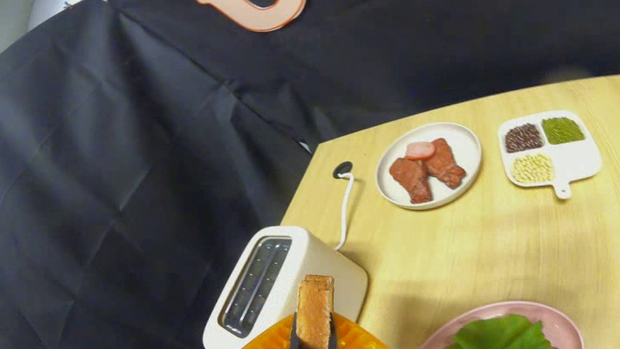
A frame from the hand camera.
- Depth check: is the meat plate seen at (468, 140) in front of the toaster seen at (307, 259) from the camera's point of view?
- no
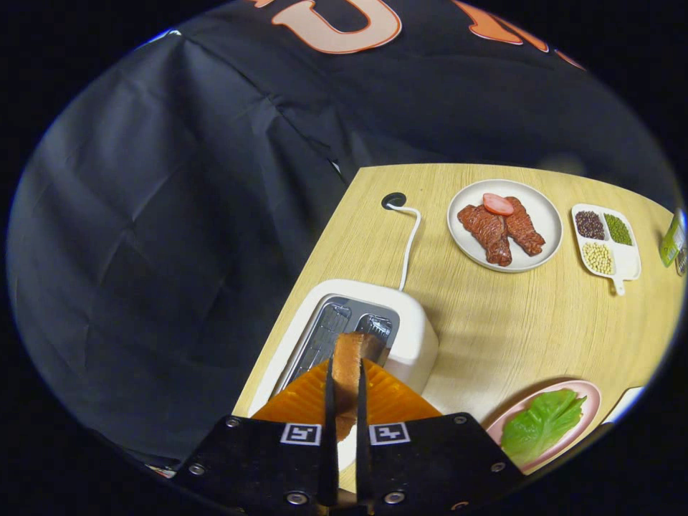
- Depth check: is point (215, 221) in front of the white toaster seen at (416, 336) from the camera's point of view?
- no
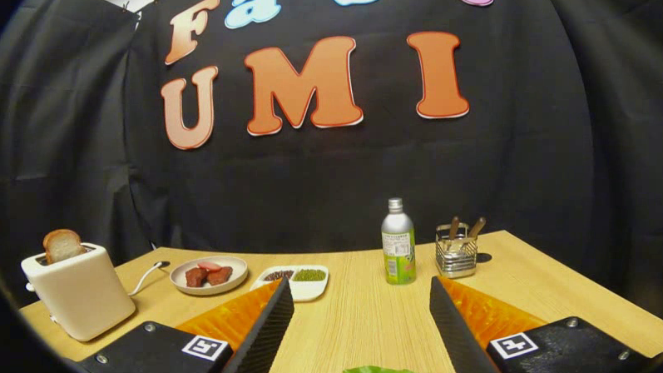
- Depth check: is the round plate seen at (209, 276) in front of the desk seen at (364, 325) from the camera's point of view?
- no
